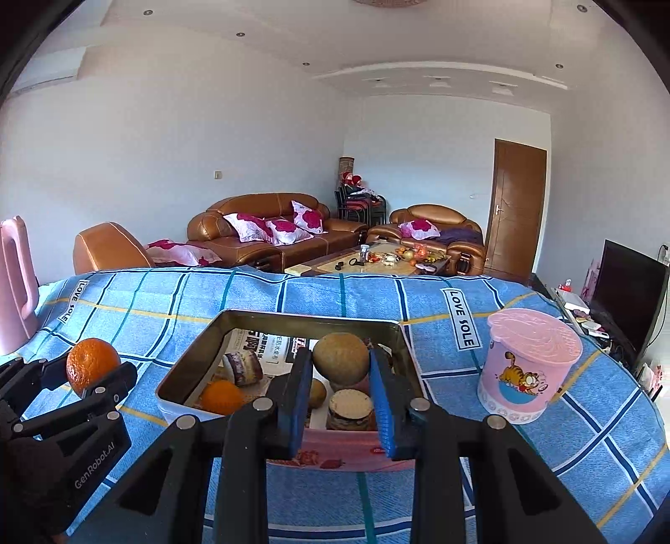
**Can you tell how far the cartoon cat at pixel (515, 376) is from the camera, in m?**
0.172

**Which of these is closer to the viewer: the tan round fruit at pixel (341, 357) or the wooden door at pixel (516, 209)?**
tan round fruit

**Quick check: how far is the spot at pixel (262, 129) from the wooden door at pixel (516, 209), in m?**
3.878

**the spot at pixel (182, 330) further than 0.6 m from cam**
no

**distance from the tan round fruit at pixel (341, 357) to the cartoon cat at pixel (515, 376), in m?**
0.168

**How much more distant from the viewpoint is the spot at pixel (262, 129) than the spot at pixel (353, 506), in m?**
2.565

